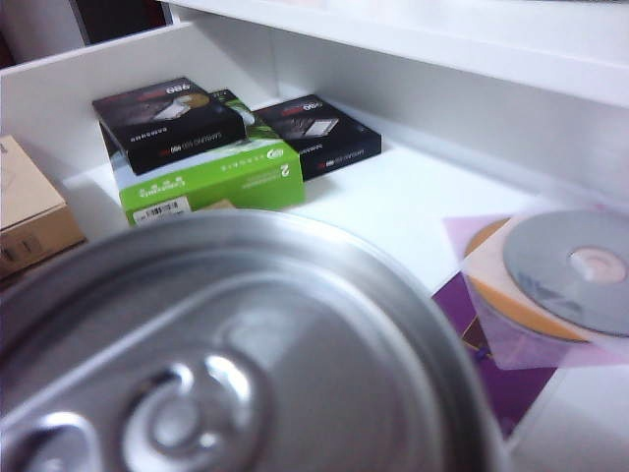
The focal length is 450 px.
Find out if the point at x=481, y=247 is farther than 540 millimetres from the camera
(Y/N) -> N
Find out if the point at x=595, y=247 is farther than 600 millimetres from the camera
(Y/N) -> N
Find out if the point at x=474, y=305 is farther than 620 millimetres from the camera
(Y/N) -> N
Find out if the point at x=486, y=185 is farther than 170 millimetres from the camera
(Y/N) -> Y
